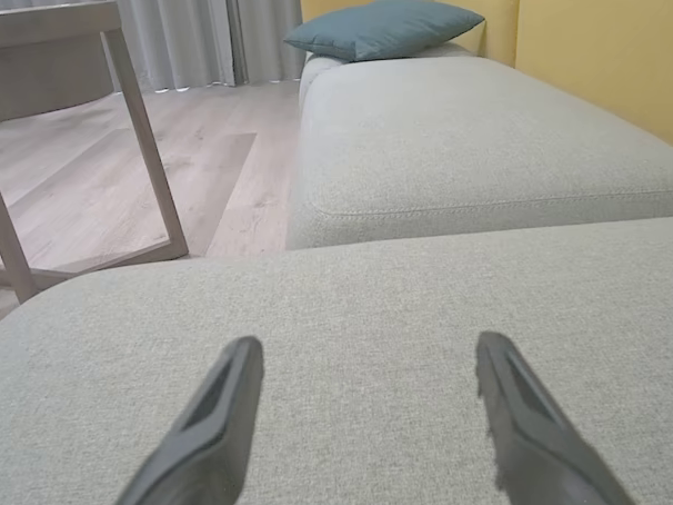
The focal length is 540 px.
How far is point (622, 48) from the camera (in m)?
0.967
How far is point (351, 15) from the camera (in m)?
1.723
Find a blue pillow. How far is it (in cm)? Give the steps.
Position in the image: (389, 28)
Edges: (286, 36), (482, 20)
Span in pixels = √((482 − 286)² + (36 − 20)²) = 197 px
Actual span ≈ 63.9 cm
Depth = focal length × actual span / span in pixels = 540 × 63.9 / 197 = 175.2 cm
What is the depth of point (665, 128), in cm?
84.6
